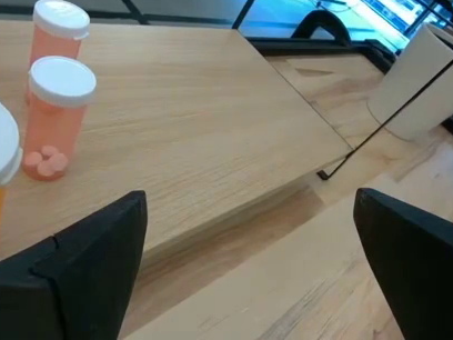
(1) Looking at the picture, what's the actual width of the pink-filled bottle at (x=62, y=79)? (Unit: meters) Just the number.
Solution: 0.023
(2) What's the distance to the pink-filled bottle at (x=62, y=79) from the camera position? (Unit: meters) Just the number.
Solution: 0.149
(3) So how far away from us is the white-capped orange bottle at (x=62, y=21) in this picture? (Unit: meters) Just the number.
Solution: 0.175
